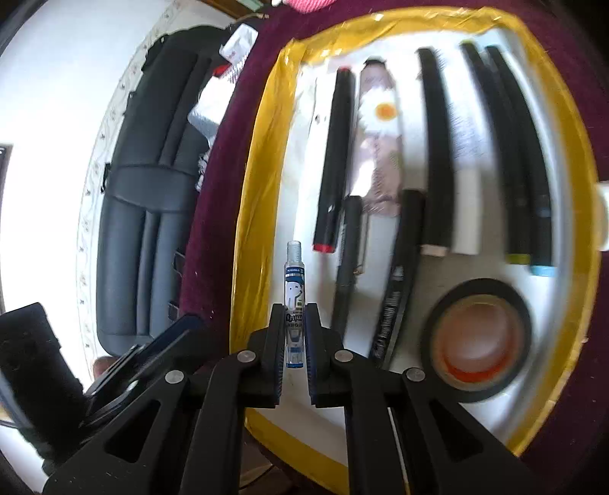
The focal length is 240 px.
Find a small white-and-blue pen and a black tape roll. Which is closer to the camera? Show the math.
Small white-and-blue pen: at (294, 301), depth ~ 12.1 cm
Black tape roll: at (480, 339), depth ~ 7.8 cm
Compare the depths: 7.8 < 12.1
Answer: black tape roll
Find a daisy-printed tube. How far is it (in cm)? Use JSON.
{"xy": [381, 126], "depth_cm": 11.6}
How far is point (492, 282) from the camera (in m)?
0.073
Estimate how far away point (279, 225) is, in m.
0.162
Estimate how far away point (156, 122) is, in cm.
78.2
